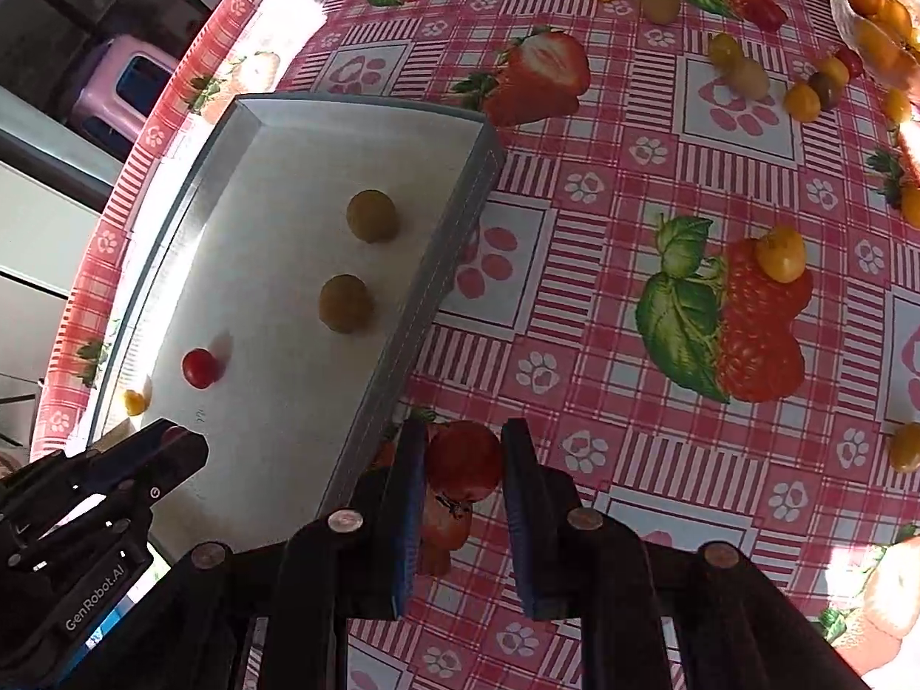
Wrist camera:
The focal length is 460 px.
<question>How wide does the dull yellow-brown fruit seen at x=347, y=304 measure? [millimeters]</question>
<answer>roughly 26 mm</answer>
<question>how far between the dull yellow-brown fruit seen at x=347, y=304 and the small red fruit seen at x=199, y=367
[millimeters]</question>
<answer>roughly 110 mm</answer>
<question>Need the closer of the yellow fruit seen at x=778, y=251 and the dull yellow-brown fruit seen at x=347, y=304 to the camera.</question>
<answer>the yellow fruit</answer>
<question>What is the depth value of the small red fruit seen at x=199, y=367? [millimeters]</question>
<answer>roughly 234 mm</answer>
